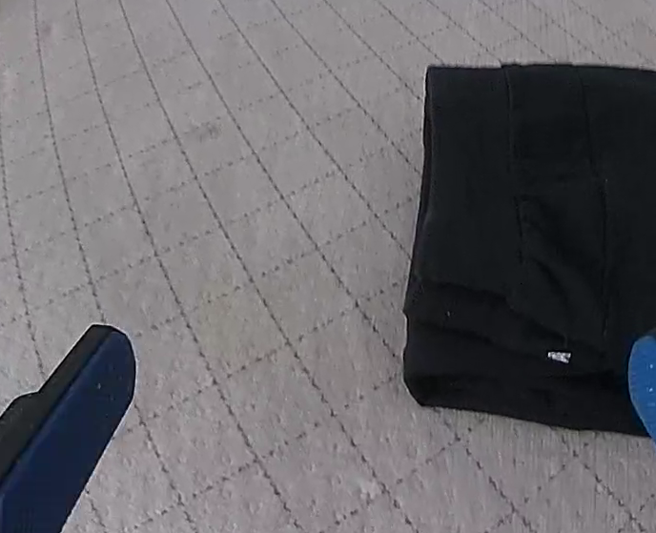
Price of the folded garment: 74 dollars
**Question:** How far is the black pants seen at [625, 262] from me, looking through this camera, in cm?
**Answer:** 19.6 cm

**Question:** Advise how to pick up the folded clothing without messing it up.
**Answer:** Grip all layers together and lift gently.

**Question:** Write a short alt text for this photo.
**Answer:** Folded dark garment on a pale, grid-stitched surface

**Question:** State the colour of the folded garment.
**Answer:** The folded garment is black.

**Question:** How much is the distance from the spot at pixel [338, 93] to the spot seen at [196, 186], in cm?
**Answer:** 10.0 cm

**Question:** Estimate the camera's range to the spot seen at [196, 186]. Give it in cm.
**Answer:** 28.0 cm

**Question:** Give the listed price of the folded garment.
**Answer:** 74 dollars

